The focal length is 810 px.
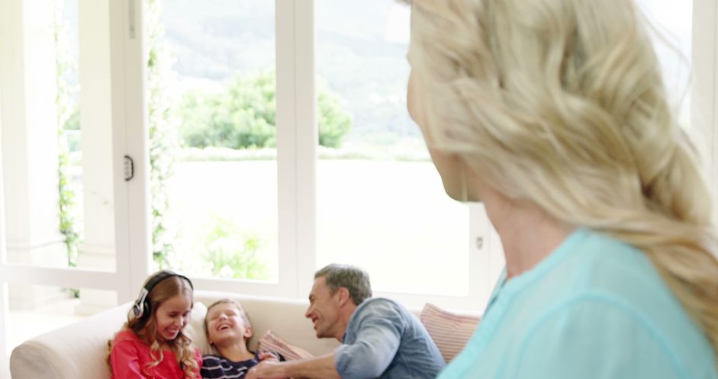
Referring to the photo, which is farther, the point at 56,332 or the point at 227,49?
the point at 227,49

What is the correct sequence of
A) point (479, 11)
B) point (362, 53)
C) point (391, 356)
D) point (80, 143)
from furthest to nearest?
point (80, 143)
point (362, 53)
point (391, 356)
point (479, 11)

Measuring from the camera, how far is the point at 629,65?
0.70 m

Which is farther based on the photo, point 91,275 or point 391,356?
point 91,275

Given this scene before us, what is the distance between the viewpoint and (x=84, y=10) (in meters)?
4.42

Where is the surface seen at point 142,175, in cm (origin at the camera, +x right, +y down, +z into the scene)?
(-113, -7, 421)

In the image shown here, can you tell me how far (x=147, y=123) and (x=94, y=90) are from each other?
456 mm

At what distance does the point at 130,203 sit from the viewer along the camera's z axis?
13.9 ft

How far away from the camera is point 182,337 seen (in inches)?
115

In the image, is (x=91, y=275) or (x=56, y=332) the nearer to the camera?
(x=56, y=332)

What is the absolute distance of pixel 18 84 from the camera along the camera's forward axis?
460cm

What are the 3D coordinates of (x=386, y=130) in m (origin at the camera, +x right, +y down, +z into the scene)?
(0.13, -0.28, 3.81)

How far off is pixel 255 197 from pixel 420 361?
5.51ft

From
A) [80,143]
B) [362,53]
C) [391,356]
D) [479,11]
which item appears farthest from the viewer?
[80,143]

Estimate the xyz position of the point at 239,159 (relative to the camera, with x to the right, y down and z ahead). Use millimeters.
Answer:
(-603, -150, 4075)

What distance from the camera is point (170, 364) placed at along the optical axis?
9.37 ft

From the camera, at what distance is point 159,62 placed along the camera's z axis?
4.21 m

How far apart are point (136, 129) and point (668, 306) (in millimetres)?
3834

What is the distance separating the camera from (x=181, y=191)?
4238 mm

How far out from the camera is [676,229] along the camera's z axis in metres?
0.70

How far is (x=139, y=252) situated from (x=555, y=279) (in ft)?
12.5

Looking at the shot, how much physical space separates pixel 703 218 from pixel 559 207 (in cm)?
15

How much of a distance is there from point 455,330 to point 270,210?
58.2 inches
